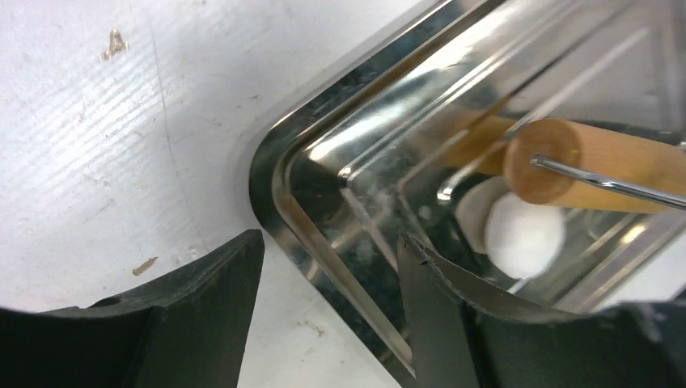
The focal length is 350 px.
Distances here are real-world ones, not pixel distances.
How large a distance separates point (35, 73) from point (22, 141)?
26 millimetres

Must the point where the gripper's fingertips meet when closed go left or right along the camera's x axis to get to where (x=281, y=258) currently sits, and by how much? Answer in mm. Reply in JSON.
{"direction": "left", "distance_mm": 25}

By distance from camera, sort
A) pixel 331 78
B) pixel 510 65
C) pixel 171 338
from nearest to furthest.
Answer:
pixel 171 338 < pixel 331 78 < pixel 510 65

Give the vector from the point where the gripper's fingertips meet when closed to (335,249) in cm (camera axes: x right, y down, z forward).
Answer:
(0.2, 1.0, 3.9)

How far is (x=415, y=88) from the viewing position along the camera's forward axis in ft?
0.575

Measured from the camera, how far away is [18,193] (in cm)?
13.3

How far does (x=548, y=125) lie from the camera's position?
0.161 metres

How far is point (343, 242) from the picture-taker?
0.189m

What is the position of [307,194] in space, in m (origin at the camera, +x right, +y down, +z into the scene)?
(-0.017, -0.002, 0.173)

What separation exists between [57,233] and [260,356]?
0.115m

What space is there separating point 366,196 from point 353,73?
6.2 cm

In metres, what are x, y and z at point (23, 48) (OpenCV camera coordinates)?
(-0.110, -0.052, 0.120)

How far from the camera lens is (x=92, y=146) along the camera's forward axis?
0.447ft

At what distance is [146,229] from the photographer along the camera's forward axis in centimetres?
15.3

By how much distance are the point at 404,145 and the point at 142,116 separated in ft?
0.398

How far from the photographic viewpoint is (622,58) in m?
0.215

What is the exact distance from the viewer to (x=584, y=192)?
158 mm

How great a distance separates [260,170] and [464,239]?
0.133 m

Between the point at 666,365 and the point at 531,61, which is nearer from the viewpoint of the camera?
the point at 666,365

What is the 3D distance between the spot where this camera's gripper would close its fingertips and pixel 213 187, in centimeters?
5.7

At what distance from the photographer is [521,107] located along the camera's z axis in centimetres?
20.1

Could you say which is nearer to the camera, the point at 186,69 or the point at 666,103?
the point at 186,69

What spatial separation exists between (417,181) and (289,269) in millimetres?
84

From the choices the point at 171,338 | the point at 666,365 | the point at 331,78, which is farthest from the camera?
the point at 331,78

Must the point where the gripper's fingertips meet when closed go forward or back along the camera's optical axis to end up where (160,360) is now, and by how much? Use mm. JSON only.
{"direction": "back", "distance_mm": 81}

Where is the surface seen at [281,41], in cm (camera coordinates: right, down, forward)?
(-2.5, -6.7, 14.8)
